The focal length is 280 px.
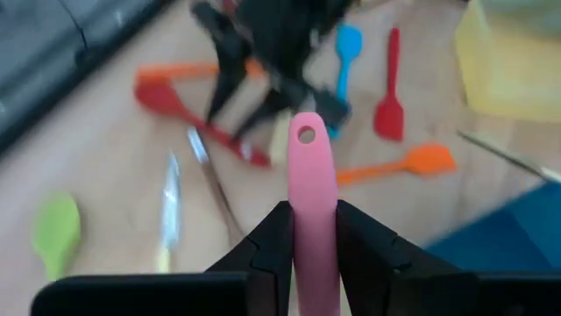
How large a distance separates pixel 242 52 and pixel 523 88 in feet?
1.119

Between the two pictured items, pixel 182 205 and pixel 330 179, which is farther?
pixel 182 205

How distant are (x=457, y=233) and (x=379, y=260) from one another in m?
0.321

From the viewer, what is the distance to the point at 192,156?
1.103 ft

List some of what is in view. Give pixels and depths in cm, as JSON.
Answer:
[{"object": "pink spatula", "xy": [313, 206], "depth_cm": 9.9}]

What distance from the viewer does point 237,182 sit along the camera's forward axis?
0.328 m

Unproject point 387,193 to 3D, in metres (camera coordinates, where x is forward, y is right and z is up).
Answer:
(0.337, 0.125, -0.039)

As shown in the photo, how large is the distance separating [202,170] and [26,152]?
20.2 centimetres

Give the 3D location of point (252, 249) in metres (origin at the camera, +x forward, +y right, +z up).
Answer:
(0.068, -0.007, -0.021)

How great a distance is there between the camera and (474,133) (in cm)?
37.9

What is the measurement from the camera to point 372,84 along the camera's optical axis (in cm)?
40.2

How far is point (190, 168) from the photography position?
0.330m

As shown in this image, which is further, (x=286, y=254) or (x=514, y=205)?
(x=514, y=205)

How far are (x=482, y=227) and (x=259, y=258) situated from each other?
36.1 centimetres

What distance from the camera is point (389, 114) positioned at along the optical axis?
38.1 cm

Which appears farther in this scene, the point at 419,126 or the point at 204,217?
the point at 419,126

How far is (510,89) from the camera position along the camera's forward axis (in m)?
0.345

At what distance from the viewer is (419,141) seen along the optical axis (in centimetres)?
36.9
